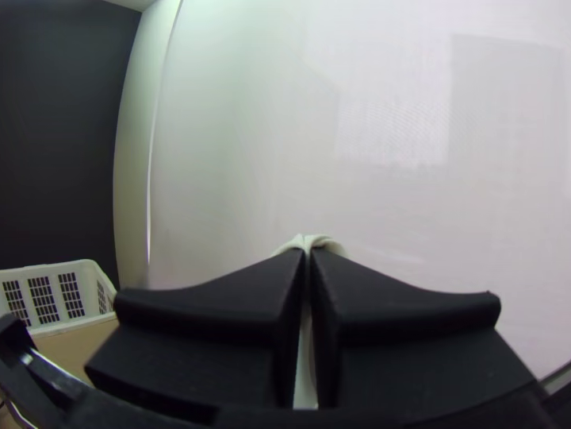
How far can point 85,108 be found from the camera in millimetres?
1121

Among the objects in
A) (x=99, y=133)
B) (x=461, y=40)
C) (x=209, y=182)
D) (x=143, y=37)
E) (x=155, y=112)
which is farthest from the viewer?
(x=99, y=133)

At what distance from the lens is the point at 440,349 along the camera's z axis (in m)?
0.036

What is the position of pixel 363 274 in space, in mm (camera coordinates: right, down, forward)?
(20, 16, 66)

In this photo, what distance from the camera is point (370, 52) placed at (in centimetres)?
46.1

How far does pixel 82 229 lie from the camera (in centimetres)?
127.9

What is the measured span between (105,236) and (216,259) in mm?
1100

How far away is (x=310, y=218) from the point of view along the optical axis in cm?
58.8

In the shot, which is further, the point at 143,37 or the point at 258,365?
the point at 143,37

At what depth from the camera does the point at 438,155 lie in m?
0.418

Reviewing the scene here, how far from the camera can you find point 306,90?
56.0 cm

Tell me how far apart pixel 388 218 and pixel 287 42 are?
1.570ft

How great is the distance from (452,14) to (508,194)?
36.1 cm

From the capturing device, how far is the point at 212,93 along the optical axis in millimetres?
750

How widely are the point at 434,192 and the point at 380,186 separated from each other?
4.12 inches

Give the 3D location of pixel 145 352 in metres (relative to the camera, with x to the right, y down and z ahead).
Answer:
(-0.023, 0.023, 0.036)

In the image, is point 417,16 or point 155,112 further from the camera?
point 155,112

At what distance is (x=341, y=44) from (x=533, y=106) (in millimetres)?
416

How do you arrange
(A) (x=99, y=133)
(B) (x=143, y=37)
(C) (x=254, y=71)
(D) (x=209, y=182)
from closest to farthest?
(C) (x=254, y=71) → (D) (x=209, y=182) → (B) (x=143, y=37) → (A) (x=99, y=133)

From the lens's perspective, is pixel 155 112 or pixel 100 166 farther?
pixel 100 166

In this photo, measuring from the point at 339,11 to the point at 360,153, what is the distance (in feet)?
1.125

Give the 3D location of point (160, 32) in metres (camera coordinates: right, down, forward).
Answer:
(-0.618, -0.824, 0.976)

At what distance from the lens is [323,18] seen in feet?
1.670
